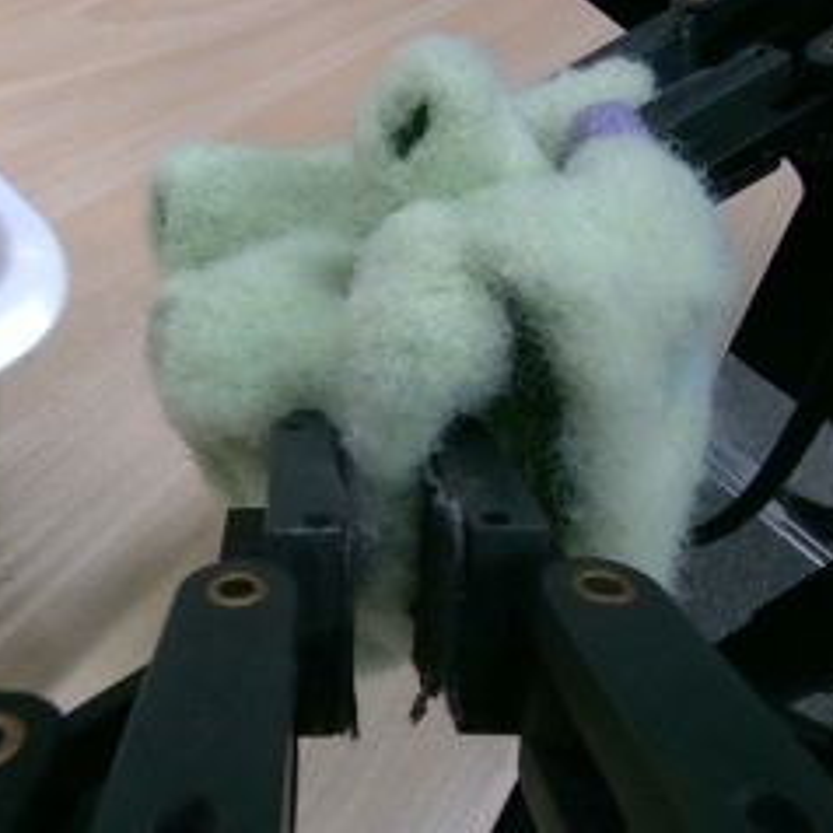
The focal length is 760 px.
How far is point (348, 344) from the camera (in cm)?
8.9
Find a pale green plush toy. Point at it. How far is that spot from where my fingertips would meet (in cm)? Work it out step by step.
Where the fingertips would meet: at (380, 456), depth ≈ 11.2 cm
Pale green plush toy: at (453, 246), depth ≈ 8.4 cm
Forward = object depth - fingertip depth = 8.4 - 11.2 = -2.8 cm
Right of the fingertips ≈ 0.5 cm
Down from the fingertips ≈ -2.5 cm
Distance = √(forward² + right² + down²) = √((-2.8)² + 0.5² + (-2.5)²) = 3.8 cm
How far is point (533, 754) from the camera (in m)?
0.071
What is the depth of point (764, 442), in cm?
124.2
